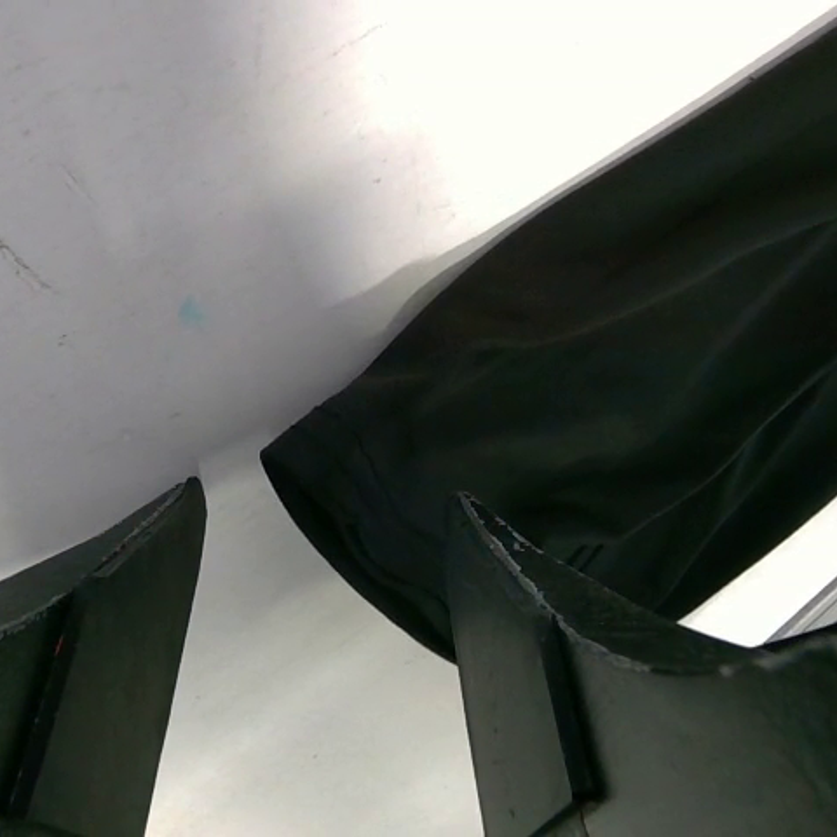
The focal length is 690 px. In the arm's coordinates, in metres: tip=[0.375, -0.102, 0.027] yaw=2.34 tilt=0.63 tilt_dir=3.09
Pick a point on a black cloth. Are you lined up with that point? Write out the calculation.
Black cloth: pixel (663, 370)
Spot straight below the gripper: (296, 474)
Offset right in the image ≈ 0.122 m
Offset up in the image ≈ 0.005 m
Image right, in the arm's axes = (cos(yaw), sin(yaw)) = (cos(2.34), sin(2.34)) = (-0.696, 0.718)
Image up, in the arm's axes = (-sin(yaw), cos(yaw)) = (-0.718, -0.696)
Move = offset right * image right + offset up * image up = 0.122 * (-0.696, 0.718) + 0.005 * (-0.718, -0.696) = (-0.089, 0.084) m
Target = tip + move = (0.375, -0.102) + (-0.089, 0.084) = (0.286, -0.018) m
Length of the move = sqrt((-0.089)^2 + 0.084^2) = 0.122 m
Lined up (within 0.02 m)? 0.122 >= 0.02, so no
